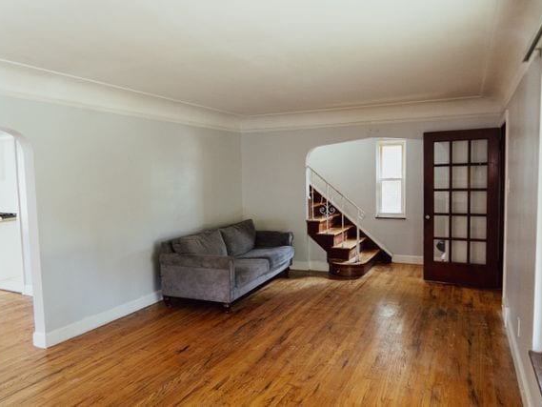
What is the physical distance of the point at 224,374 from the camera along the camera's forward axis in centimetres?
305

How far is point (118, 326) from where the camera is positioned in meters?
4.08

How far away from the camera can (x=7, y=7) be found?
2120 millimetres

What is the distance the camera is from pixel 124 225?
4.37 meters

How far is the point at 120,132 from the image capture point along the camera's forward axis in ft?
14.1

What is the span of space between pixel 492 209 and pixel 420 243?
1744mm

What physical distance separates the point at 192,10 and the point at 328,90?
2.35m

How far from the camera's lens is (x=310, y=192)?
693 centimetres

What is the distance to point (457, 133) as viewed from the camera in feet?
16.7

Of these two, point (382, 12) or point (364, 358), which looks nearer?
point (382, 12)

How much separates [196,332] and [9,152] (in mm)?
4107

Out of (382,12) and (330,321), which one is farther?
(330,321)

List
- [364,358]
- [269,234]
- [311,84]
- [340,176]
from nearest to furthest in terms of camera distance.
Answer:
[364,358]
[311,84]
[269,234]
[340,176]

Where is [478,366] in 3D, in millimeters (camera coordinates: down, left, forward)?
(1255, -1600, 3026)

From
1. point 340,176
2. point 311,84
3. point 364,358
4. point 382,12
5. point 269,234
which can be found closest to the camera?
point 382,12

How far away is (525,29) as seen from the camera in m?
2.40

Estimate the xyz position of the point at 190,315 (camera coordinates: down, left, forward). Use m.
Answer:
(1.22, 0.88, 4.37)

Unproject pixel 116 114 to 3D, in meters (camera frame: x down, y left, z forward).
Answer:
(-0.94, 1.64, 4.26)

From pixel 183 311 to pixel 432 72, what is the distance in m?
3.56

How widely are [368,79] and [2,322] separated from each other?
179 inches

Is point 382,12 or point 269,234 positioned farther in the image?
point 269,234

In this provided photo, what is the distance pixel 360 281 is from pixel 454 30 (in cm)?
377

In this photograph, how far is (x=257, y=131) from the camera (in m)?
6.36
